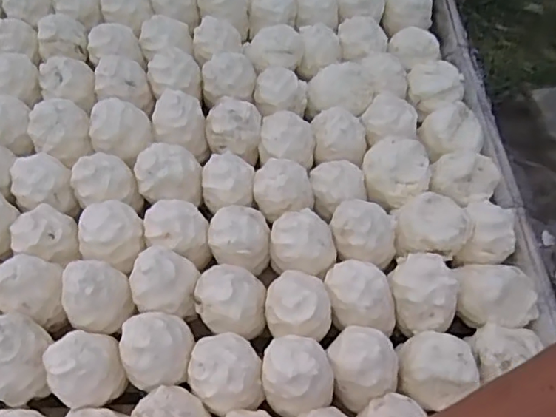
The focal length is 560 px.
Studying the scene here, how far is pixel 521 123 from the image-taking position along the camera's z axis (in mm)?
1567

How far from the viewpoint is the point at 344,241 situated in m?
0.726

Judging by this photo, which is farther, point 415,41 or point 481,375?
point 415,41

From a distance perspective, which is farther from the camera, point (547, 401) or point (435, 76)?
point (435, 76)

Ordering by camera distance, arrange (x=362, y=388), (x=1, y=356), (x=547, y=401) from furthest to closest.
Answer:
(x=362, y=388) > (x=1, y=356) > (x=547, y=401)

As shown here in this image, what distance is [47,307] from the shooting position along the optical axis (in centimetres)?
65.0

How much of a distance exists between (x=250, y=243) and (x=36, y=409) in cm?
31.2

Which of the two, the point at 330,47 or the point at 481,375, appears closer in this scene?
the point at 481,375

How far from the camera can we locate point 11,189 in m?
0.706

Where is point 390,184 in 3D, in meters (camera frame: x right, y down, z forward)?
(0.151, -0.033, 0.761)

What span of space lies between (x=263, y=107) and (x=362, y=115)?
14.8cm

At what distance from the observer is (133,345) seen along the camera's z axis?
0.605 m

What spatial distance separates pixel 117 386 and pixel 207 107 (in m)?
0.429

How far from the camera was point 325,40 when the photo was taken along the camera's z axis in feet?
2.833

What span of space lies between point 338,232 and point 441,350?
18.4 centimetres

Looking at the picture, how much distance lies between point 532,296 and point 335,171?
0.281m

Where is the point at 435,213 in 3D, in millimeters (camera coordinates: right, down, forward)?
(202, 6, 736)

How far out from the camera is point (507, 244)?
0.733 metres

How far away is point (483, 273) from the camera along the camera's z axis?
700 mm

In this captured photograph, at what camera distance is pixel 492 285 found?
2.240 ft

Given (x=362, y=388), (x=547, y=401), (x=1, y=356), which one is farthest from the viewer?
(x=362, y=388)

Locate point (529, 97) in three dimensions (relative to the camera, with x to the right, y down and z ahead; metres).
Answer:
(0.692, -0.307, 1.579)

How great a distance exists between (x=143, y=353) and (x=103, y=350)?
46mm
